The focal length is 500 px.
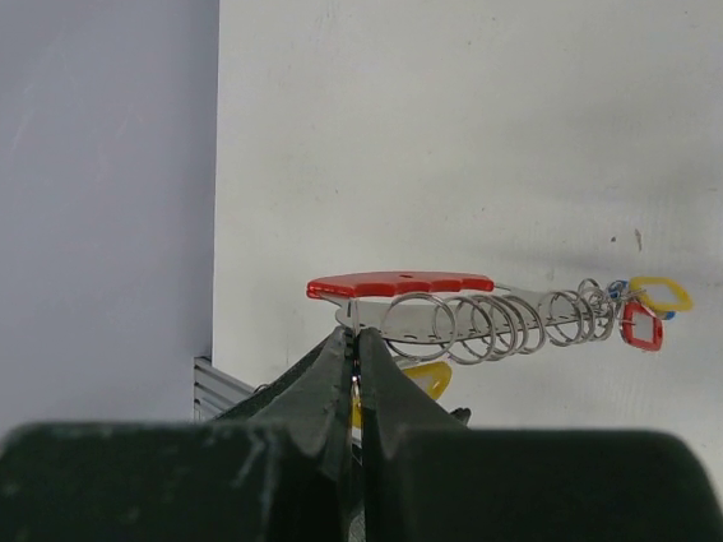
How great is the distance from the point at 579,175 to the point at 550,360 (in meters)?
0.141

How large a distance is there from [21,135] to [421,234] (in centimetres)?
55.1

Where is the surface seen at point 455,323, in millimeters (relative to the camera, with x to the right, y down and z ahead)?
(37, 20, 193)

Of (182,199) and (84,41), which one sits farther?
(182,199)

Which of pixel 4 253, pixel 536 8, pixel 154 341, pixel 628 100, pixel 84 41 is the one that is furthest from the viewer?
pixel 154 341

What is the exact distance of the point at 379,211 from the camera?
51.4 centimetres

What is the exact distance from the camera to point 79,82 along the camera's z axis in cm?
68.8

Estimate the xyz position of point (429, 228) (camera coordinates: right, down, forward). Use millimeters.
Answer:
(63, -39, 468)

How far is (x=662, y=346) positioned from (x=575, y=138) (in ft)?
0.521

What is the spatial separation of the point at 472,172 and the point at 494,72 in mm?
84

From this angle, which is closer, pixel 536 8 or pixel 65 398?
pixel 536 8

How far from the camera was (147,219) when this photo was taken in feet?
2.518

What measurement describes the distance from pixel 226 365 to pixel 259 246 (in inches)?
8.14

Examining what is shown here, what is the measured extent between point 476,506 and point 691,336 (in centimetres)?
34.9

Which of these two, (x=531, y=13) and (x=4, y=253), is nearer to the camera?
(x=531, y=13)

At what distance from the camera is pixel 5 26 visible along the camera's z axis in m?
0.628

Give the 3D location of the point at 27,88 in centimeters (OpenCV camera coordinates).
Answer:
(-43.7, -23.8, 64.8)

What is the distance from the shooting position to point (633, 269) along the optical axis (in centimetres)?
33.7

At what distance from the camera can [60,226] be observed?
687 millimetres

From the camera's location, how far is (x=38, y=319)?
67.9 centimetres

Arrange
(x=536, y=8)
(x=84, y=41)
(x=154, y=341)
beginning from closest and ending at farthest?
(x=536, y=8) < (x=84, y=41) < (x=154, y=341)

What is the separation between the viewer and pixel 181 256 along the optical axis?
0.811 m

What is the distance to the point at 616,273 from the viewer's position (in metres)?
0.346
